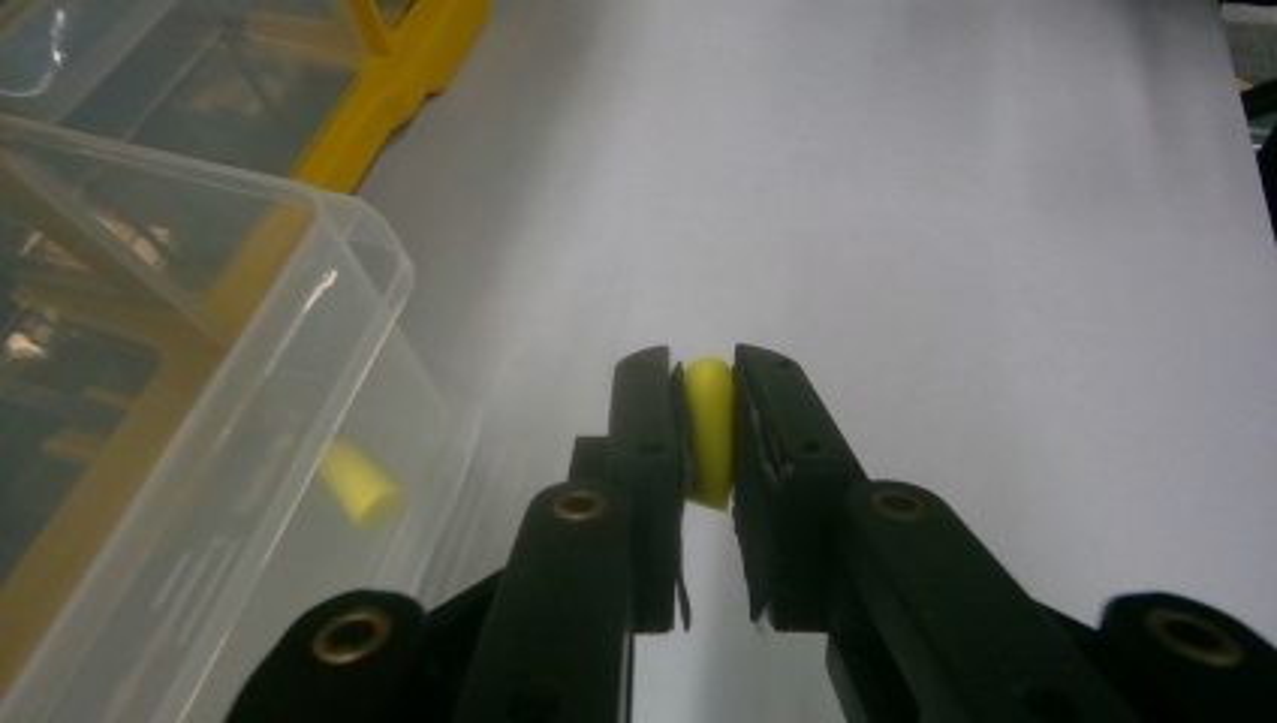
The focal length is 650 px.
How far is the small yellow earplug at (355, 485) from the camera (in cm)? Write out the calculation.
Physical size ≈ 1.1 cm
Endpoints: (340, 501), (376, 465)
Apparent size = √((376 - 340)² + (501 - 465)²) = 51 px
Distance = focal length × physical size / apparent size = 650 × 1.1 / 51 = 14.0 cm
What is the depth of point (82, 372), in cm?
16.4
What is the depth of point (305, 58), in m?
0.208
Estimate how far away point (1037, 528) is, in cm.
17.8
